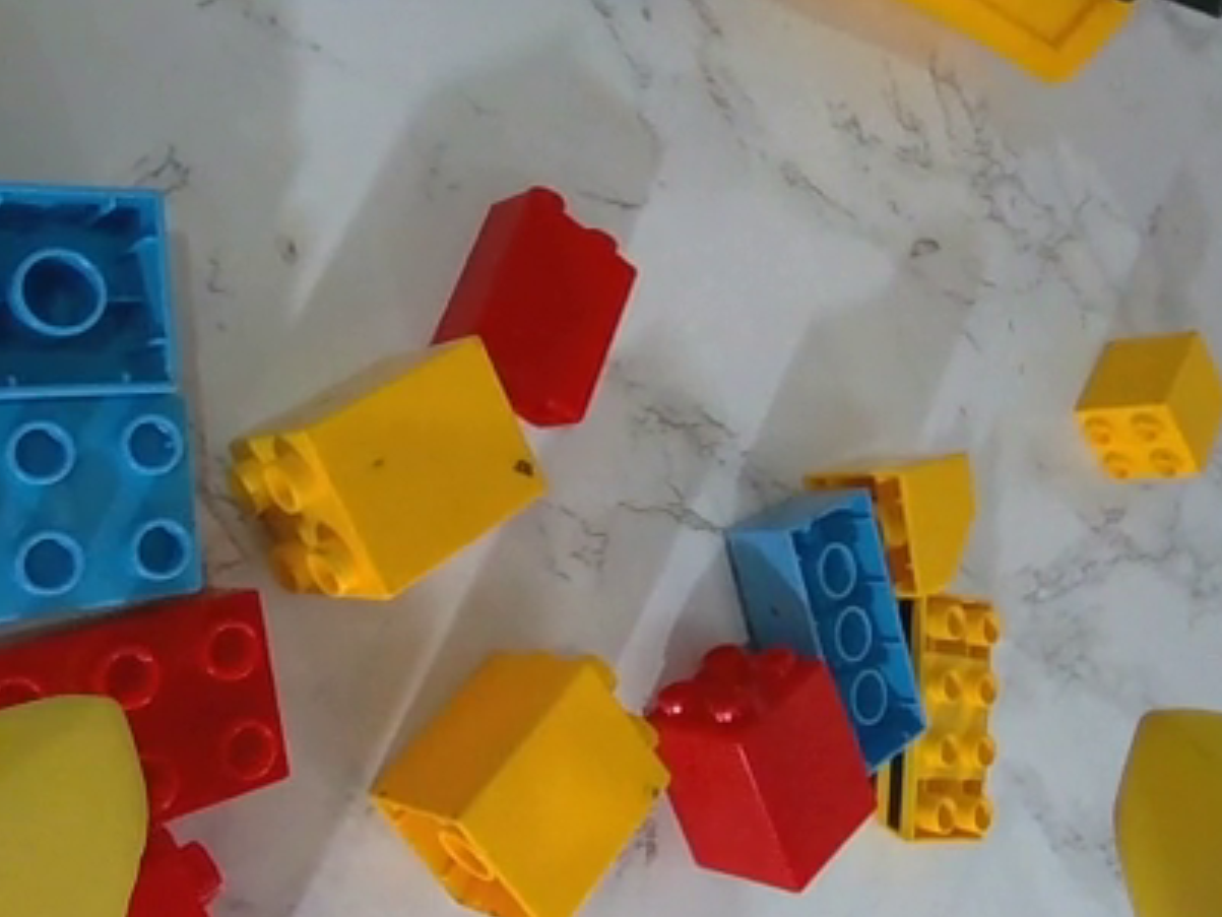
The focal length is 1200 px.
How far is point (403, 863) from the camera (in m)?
0.23
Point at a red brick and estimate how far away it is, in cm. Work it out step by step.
Location: (766, 769)
Opposite edges: (717, 647), (806, 884)
Apparent size = √((806 − 717)² + (884 − 647)²) = 253 px
Physical size ≈ 5.4 cm
Distance from the camera = focal length × physical size ÷ apparent size = 1200 × 5.4 ÷ 253 = 25.6 cm
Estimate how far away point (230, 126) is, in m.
0.22
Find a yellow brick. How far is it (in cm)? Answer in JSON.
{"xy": [525, 787], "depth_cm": 20.9}
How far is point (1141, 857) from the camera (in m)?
0.09
